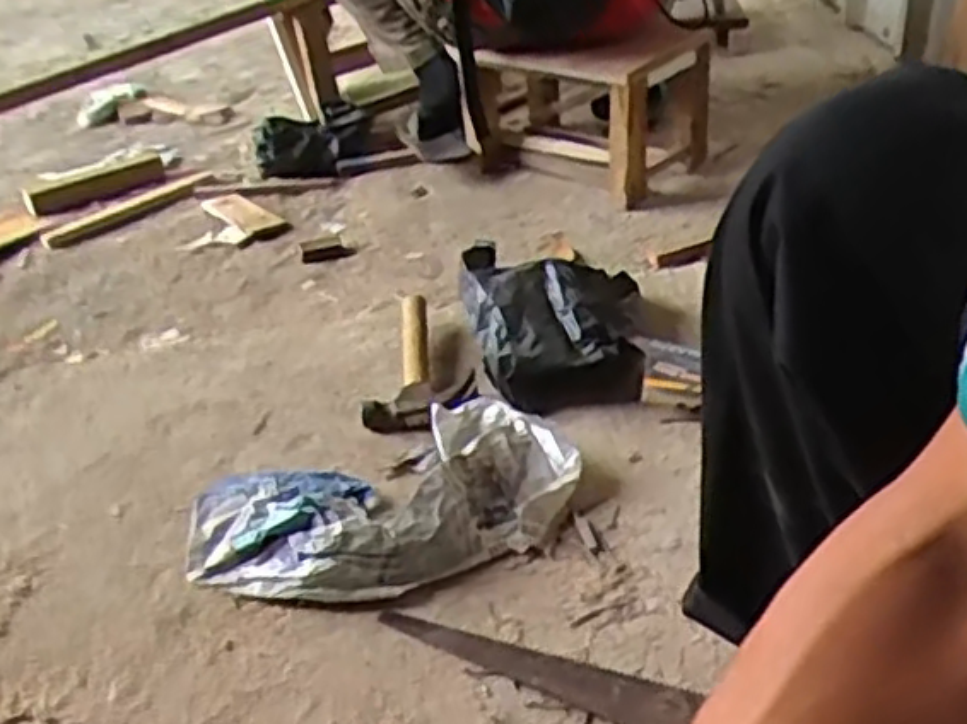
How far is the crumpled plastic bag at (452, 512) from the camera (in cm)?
97.4
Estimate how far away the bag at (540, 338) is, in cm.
116.5
